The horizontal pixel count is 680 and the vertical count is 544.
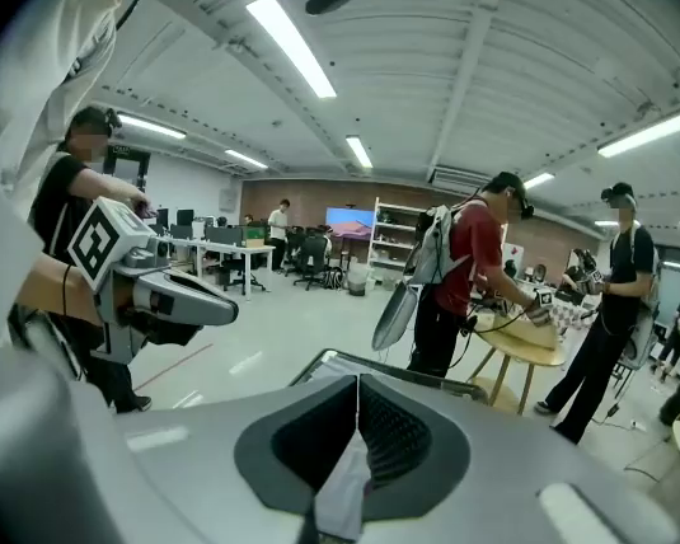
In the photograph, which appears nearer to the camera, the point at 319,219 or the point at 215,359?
the point at 215,359

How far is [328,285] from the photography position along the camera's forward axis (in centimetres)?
386.6

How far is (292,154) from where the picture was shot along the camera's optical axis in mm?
4251

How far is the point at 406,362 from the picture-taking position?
171.4 cm

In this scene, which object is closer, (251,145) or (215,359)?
(215,359)

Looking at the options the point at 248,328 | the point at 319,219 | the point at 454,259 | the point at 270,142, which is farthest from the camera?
the point at 319,219

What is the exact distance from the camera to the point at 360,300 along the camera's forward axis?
334.9cm

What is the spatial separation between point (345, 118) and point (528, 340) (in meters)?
3.45

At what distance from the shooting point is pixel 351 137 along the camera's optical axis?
2.50 m

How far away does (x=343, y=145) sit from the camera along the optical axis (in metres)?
3.52

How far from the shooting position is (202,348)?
158.4 cm

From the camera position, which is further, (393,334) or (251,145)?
(251,145)

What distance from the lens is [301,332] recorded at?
215.8cm

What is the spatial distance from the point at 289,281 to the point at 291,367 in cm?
255.7

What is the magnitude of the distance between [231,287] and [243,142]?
318.0 cm

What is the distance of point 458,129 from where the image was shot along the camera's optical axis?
210.9 cm

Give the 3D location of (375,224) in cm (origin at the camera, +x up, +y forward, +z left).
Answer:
(108.7, 424.2, -79.3)

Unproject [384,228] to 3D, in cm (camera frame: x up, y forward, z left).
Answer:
(104.7, 440.9, -103.8)

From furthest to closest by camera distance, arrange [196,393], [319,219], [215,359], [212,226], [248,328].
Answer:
1. [319,219]
2. [212,226]
3. [248,328]
4. [215,359]
5. [196,393]

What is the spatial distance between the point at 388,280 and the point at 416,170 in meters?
2.63

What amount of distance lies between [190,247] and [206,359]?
3126mm

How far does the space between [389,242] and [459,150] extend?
233.3 centimetres

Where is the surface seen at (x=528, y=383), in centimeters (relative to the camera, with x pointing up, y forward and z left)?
(-67.1, 73.3, -112.2)
